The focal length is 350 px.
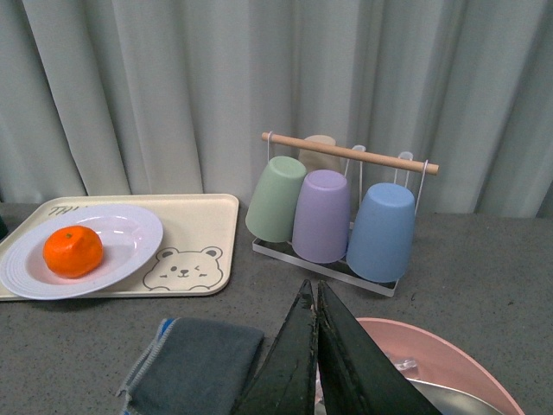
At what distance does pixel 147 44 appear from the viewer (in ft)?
1.679

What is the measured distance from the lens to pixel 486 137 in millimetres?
597

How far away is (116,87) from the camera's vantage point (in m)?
0.579

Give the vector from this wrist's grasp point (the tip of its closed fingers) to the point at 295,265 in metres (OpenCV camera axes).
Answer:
(0.020, 0.061, 0.432)

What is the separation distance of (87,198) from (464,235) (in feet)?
2.357

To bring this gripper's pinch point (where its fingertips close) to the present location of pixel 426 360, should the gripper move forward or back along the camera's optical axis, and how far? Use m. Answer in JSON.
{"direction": "forward", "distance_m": 0.204}

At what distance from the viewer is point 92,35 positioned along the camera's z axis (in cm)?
53.7

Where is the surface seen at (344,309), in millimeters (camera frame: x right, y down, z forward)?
(17, 25, 86)

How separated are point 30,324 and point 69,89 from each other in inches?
14.08

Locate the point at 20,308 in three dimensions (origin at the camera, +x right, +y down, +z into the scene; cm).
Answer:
(-34.7, 13.1, 46.1)

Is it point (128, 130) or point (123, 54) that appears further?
point (128, 130)

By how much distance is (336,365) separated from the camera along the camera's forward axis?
0.073 meters

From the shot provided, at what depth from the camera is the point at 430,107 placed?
59.2 centimetres

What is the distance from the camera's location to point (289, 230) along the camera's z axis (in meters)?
0.481

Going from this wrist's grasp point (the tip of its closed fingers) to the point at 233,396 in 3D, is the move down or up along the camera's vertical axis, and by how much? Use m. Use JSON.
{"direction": "down", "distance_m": 0.158}

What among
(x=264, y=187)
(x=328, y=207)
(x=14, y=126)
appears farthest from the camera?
(x=14, y=126)

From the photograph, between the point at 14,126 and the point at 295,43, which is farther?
the point at 14,126

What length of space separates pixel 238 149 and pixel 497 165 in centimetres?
50.1

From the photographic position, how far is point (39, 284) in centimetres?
45.0

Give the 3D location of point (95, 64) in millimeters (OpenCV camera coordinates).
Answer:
(-293, -238, 551)

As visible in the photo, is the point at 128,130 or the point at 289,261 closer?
the point at 289,261

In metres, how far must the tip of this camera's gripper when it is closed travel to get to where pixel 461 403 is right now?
0.229

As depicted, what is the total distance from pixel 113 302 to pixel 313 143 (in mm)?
356

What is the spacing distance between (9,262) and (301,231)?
1.377 feet

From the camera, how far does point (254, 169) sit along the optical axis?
636 millimetres

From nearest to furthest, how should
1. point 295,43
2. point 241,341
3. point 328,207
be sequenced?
point 241,341 < point 328,207 < point 295,43

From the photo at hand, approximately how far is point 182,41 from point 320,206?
0.349 meters
